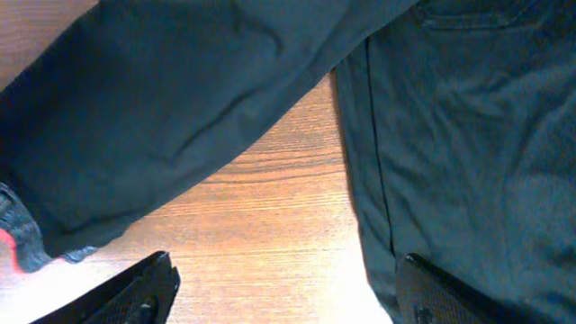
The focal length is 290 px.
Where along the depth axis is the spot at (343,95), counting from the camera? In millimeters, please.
around 277 millimetres
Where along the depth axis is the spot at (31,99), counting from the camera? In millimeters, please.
around 293 millimetres
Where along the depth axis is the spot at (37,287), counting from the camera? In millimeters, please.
around 319 millimetres
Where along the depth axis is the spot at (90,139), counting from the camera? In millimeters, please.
around 287 millimetres
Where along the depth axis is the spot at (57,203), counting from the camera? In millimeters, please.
around 289 millimetres
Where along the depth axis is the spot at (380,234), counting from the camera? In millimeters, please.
around 276 millimetres
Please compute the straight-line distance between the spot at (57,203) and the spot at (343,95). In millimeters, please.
around 302 millimetres
